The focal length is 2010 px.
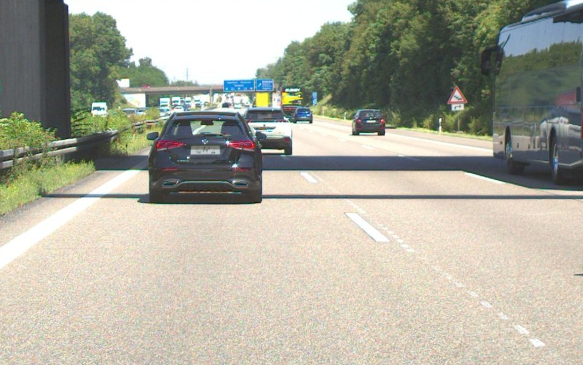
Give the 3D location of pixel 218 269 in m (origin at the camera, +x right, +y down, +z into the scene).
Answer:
(-0.68, 0.80, 18.73)

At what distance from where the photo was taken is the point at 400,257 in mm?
20129

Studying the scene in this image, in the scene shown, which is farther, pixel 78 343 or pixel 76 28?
pixel 76 28

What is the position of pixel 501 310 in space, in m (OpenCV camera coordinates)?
(1.56, 0.95, 15.11)

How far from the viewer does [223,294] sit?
16175mm

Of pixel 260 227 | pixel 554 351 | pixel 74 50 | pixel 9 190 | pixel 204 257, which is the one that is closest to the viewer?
pixel 554 351

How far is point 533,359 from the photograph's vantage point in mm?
12204

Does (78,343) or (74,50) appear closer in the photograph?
(78,343)

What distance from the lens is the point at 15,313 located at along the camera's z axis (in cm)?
1473

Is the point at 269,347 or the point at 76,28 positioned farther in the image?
the point at 76,28

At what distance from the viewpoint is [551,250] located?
21280mm

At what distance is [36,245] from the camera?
2143 centimetres

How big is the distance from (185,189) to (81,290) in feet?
41.4

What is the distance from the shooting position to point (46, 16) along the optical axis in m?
48.4

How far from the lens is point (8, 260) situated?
1953cm

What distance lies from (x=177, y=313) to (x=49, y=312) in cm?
94

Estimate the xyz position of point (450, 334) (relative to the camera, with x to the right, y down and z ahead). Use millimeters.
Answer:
(1068, 1007, 13550)

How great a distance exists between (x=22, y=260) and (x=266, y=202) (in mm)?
10573

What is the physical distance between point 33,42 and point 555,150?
13.7 m

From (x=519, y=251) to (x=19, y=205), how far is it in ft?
30.1

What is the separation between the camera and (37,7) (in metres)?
48.4

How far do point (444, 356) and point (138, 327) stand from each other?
98.6 inches

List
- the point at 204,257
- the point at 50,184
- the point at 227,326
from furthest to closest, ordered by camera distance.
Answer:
the point at 50,184 → the point at 204,257 → the point at 227,326
